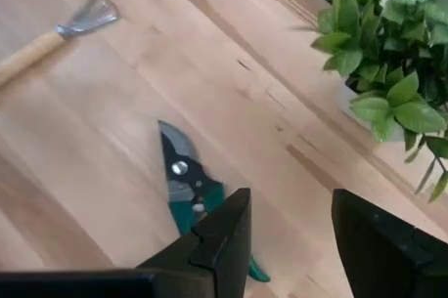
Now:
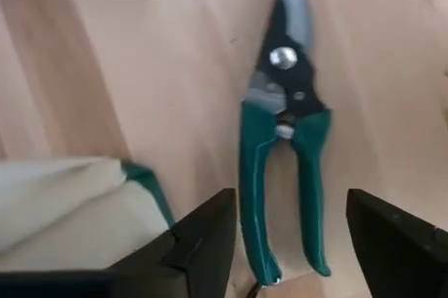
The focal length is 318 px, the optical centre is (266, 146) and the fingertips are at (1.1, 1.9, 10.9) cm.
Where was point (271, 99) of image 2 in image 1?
[184, 193]
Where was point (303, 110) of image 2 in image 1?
[205, 190]
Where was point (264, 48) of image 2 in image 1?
[167, 167]
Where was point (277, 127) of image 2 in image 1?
[193, 206]
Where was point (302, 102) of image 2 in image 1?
[202, 186]
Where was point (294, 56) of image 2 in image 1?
[185, 163]
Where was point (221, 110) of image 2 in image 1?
[159, 211]
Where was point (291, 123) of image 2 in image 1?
[201, 201]
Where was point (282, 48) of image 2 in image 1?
[177, 162]
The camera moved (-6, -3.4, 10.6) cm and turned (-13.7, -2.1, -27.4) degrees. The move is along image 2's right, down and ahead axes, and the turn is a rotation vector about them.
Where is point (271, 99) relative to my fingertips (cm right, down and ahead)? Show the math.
Match in image 1: (184, 193)
Lens distortion: small
Corrected for the turn = (184, 193) rotated by (13.7, 2.1, 27.4) degrees = (201, 79)
Shift in x = 201 - 271 = -70 px
Pixels from centre = 201 - 266 = -65 px
Depth = (focal length · move right - pixels from centre · move ahead) / shift = (318 · (-6) - (-65) · 10.6) / (-70) = (-1908 - (-689)) / (-70) = -1219 / (-70) = 17.4 cm
Right of the camera = (x - centre x) · depth / focal length = (271 - 266) · 17.4 / 318 = 0.3 cm
Down from the camera = (y - centre y) · depth / focal length = (99 - 146) · 17.4 / 318 = -2.6 cm
Offset = (right, down, depth) - fingertips = (0.3, -2.6, 17.4) - (1.1, 1.9, 10.9) = (-0.8, -4.5, 6.5) cm
Would the fingertips close on that exact spot? no
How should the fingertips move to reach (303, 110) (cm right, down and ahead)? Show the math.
Match in image 1: (205, 190)
Lens distortion: small
Corrected for the turn = (205, 190) rotated by (13.7, 2.1, 27.4) degrees = (221, 86)
Shift in x = 221 - 303 = -82 px
Pixels from centre = 221 - 266 = -45 px
Depth = (focal length · move right - pixels from centre · move ahead) / shift = (318 · (-6) - (-45) · 10.6) / (-82) = (-1908 - (-477)) / (-82) = -1431 / (-82) = 17.5 cm
Right of the camera = (x - centre x) · depth / focal length = (303 - 266) · 17.5 / 318 = 2.0 cm
Down from the camera = (y - centre y) · depth / focal length = (110 - 146) · 17.5 / 318 = -2.0 cm
Offset = (right, down, depth) - fingertips = (2.0, -2.0, 17.5) - (1.1, 1.9, 10.9) = (0.9, -3.9, 6.6) cm
Would the fingertips close on that exact spot? no
